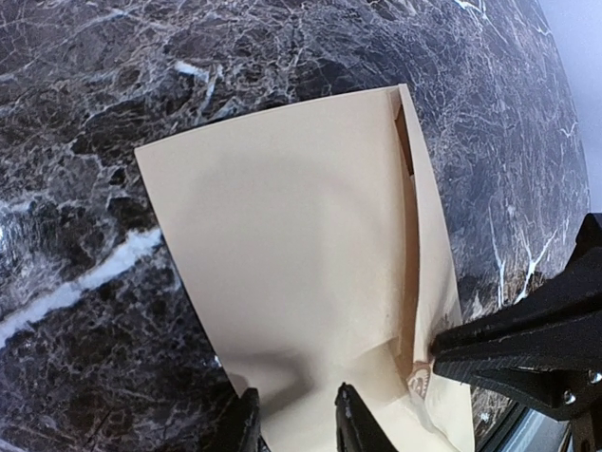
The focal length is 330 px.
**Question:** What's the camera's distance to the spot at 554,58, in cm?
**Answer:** About 36.4 cm.

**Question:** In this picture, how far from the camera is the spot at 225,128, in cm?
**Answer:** About 9.3 cm.

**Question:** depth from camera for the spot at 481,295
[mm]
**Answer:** About 172 mm.

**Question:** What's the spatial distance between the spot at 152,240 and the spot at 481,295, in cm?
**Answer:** About 17.7 cm.

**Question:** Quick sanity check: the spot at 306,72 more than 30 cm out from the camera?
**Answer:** Nope.

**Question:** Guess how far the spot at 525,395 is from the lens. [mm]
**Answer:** About 101 mm.

